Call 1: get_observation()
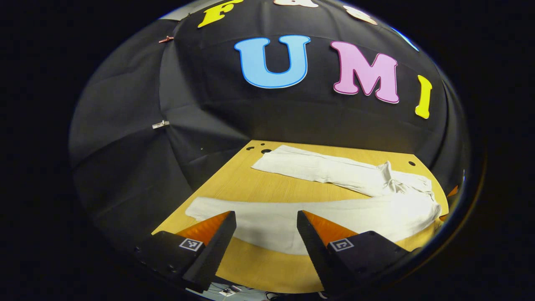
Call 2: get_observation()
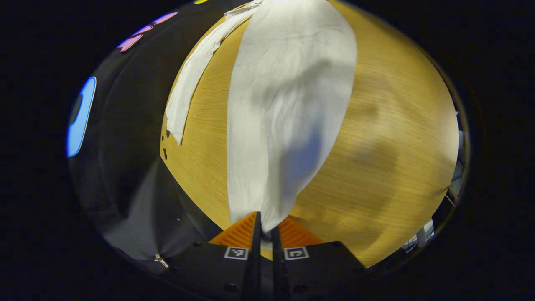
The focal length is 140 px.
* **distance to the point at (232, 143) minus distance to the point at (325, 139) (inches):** 2.2
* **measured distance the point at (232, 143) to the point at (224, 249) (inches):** 5.2
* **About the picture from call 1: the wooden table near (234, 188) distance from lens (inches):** 16.9
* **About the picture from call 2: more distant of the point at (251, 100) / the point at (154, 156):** point at (154, 156)
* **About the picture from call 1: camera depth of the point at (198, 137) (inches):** 28.3
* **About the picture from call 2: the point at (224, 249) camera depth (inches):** 2.2
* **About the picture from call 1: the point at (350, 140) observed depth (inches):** 22.4
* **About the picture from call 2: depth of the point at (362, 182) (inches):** 3.5
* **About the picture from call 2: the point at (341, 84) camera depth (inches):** 3.5
